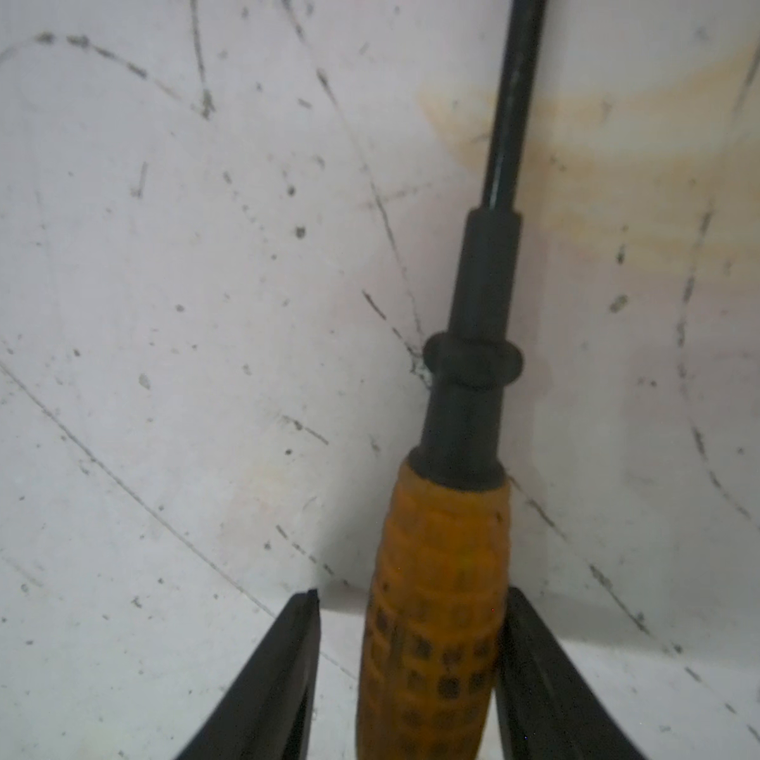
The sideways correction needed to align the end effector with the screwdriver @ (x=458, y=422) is 0.9 centimeters right.
